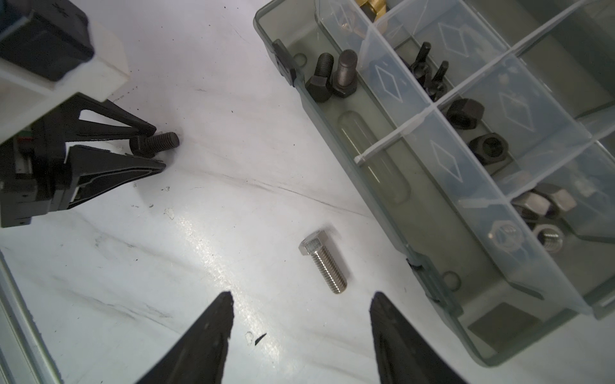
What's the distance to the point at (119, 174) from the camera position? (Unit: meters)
0.187 metres, roughly.
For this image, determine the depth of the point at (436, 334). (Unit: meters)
Roughly 0.182 metres from the viewpoint.
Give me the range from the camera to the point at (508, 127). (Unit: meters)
Depth: 0.175 metres.
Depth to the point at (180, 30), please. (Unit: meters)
Maybe 0.251 metres.
